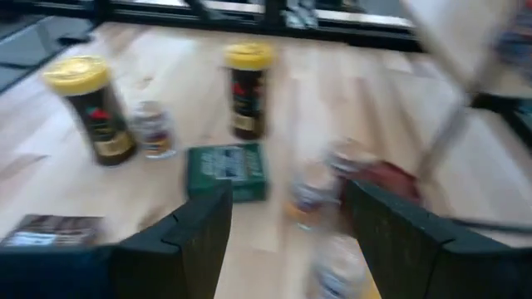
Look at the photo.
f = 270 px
Q1. Give me the width of the small cork-topped jar seen at x=312, y=185, please.
1. 1.6cm
2. 3.2cm
A1. 2. 3.2cm

Q2. Which object, the green box or the small cork-topped jar seen at x=312, y=185, has more distance to the camera?
1. the green box
2. the small cork-topped jar
A2. 1. the green box

Q3. The small cork-topped jar seen at x=312, y=185 to the green box seen at x=231, y=162, how far?
1. 8.8cm
2. 5.1cm
3. 3.0cm
4. 15.1cm
A3. 1. 8.8cm

